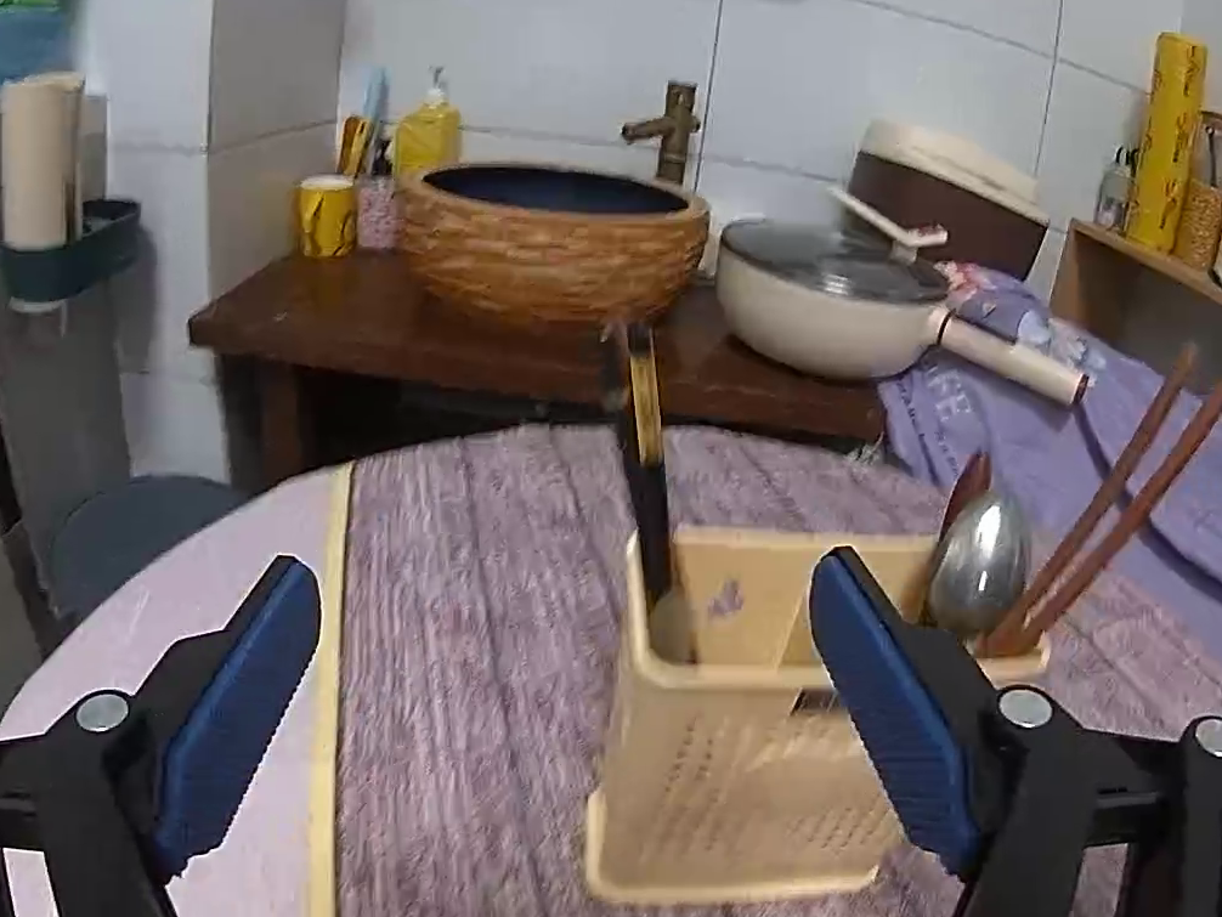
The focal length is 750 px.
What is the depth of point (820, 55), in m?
1.055
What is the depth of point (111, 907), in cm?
4.2
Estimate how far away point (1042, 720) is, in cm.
6.5
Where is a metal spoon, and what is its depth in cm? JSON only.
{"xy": [983, 552], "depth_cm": 22.6}
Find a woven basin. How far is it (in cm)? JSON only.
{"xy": [531, 245], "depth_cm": 75.9}
